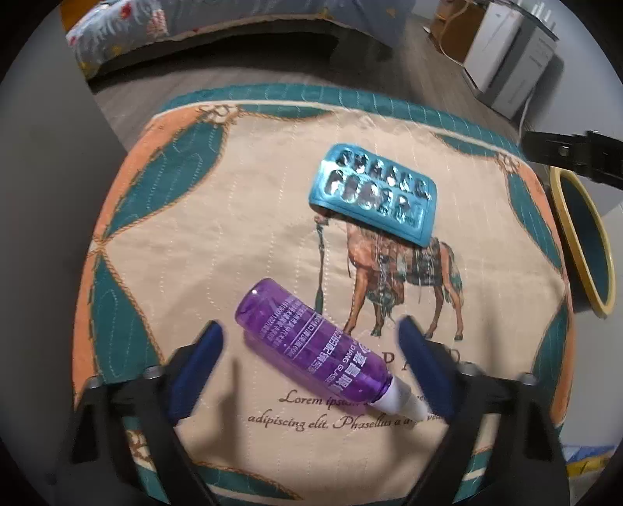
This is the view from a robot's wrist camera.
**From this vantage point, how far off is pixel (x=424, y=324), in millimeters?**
About 146 millimeters from the camera.

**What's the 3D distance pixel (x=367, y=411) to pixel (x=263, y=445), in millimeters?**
About 68 millimeters.

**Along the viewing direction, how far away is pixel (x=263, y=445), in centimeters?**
Around 11.1 centimeters.

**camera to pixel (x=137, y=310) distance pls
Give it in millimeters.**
I'd estimate 132 millimeters.

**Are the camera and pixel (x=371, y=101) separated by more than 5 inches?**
Yes

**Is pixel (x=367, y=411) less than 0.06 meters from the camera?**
No

